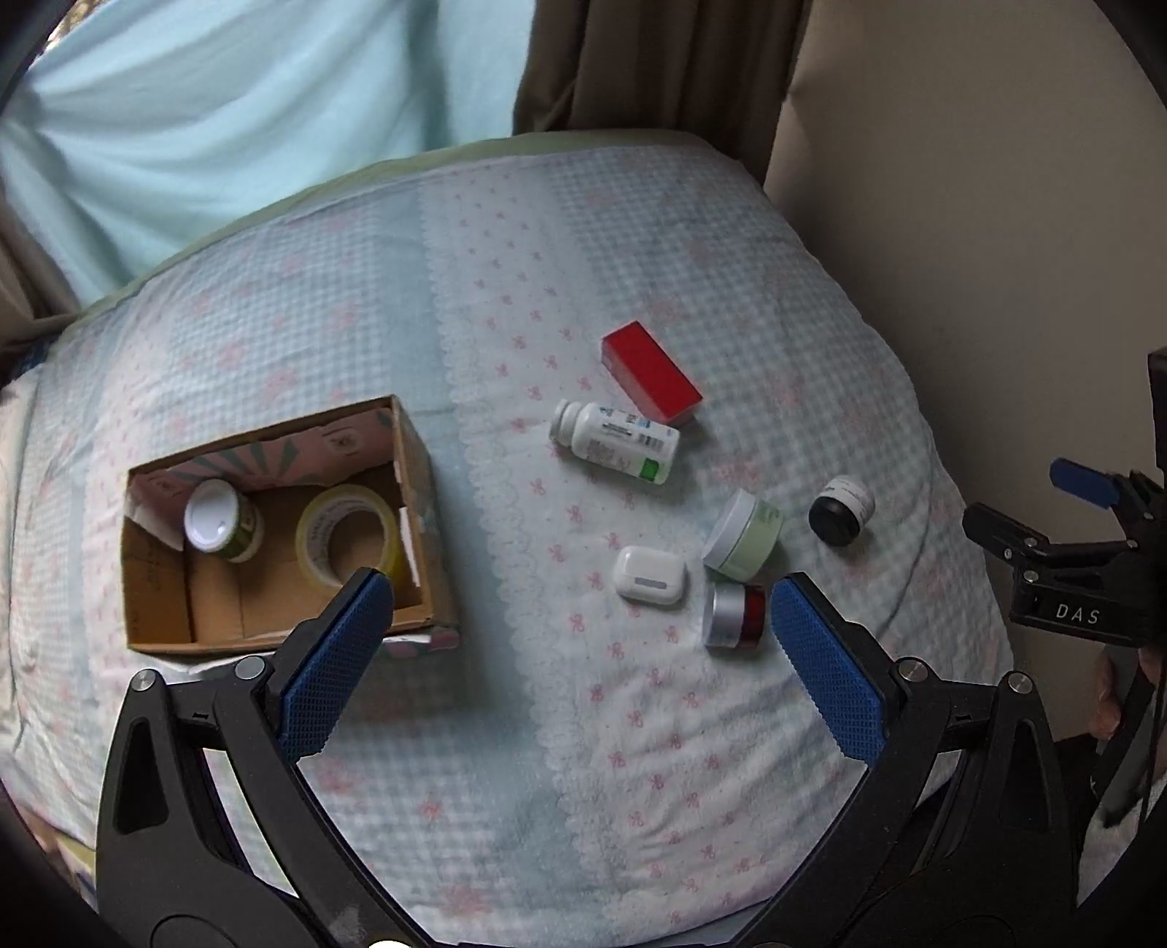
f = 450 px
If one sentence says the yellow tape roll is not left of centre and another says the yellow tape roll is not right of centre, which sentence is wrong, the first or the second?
the first
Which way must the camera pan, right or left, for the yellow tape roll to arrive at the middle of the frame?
left
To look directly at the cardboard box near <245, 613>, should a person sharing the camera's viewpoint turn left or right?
left
